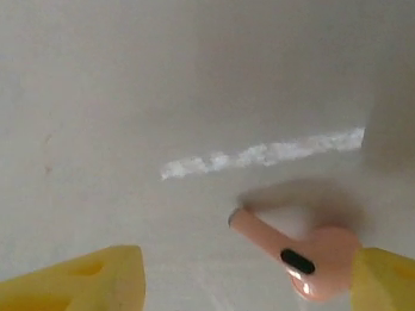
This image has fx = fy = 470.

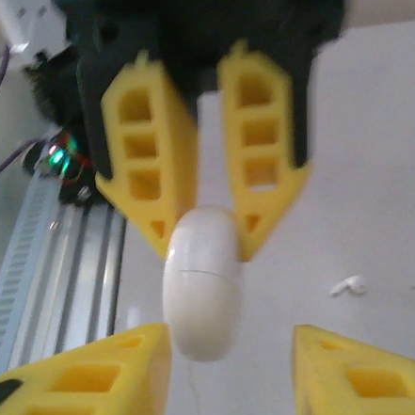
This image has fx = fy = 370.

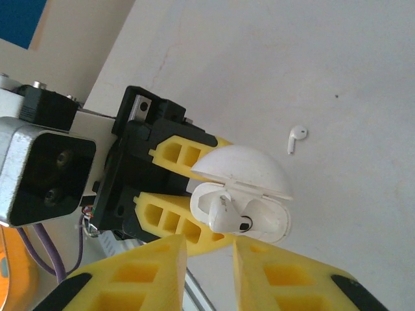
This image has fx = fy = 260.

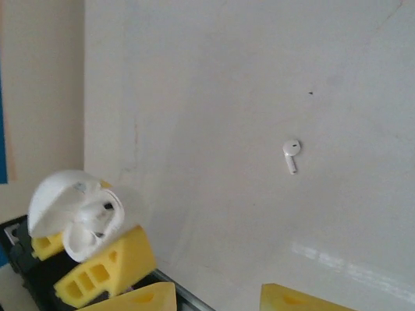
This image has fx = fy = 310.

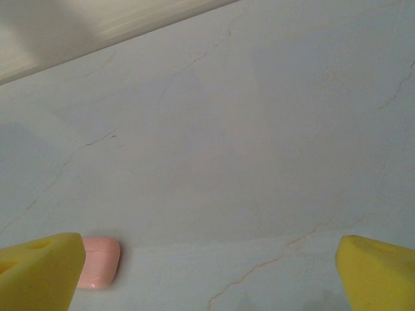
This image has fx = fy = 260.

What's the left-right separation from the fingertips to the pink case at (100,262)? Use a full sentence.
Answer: Lining my fingers up with the pink case at (100,262) takes a sideways move of 3.8 inches to the left.
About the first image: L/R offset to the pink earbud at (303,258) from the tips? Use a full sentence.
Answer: The horizontal offset in the image from the tool tip to the pink earbud at (303,258) is 0.5 inches to the right.
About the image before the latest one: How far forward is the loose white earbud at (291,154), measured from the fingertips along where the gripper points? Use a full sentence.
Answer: For the fingertips to be even with the loose white earbud at (291,154), the arm must advance 8.2 inches.
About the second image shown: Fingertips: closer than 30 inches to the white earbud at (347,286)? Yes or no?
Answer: yes
